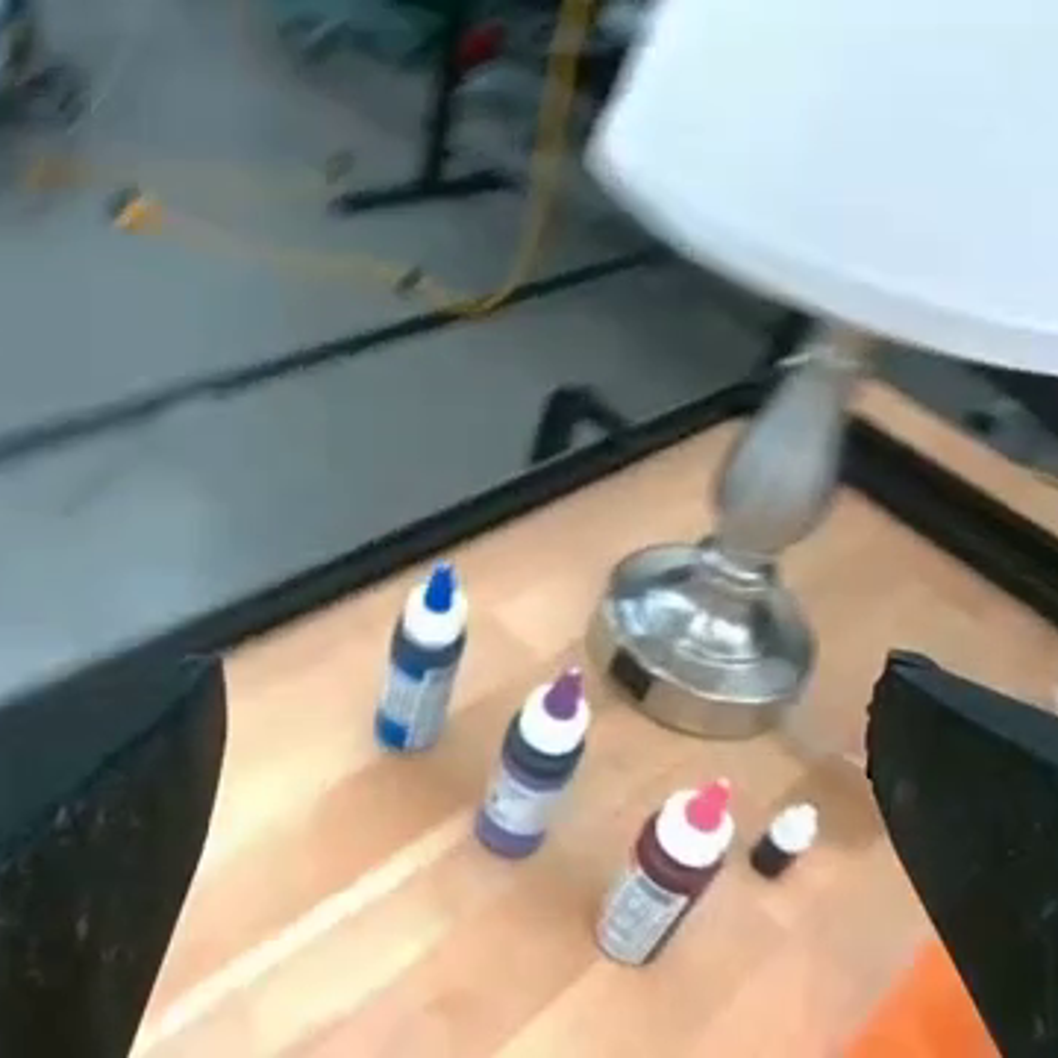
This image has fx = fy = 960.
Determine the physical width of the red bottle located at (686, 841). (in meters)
0.03 meters.
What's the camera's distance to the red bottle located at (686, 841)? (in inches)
14 inches.
